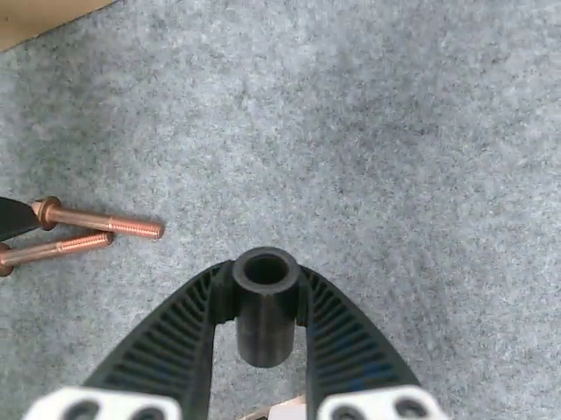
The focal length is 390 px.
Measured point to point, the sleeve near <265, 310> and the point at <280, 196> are 12.7 centimetres apart.
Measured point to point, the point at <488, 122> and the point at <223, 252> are 17.2 centimetres apart.
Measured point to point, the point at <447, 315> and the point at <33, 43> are 29.8 centimetres apart.
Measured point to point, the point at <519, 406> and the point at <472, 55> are 20.4 centimetres apart.
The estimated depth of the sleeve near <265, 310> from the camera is 11.3 centimetres.
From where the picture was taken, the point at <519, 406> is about 22.8 centimetres away.
